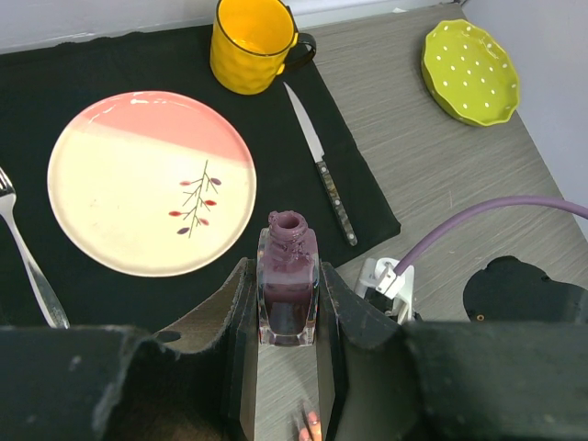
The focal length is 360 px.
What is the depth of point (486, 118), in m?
0.59
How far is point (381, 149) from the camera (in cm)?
51.4
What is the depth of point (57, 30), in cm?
39.2
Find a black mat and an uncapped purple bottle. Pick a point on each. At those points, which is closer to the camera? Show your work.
Black mat: pixel (129, 64), depth: about 41.4 cm
Uncapped purple bottle: pixel (288, 289), depth: about 11.4 cm
Depths: 11.4 < 41.4
Closer to the camera: uncapped purple bottle
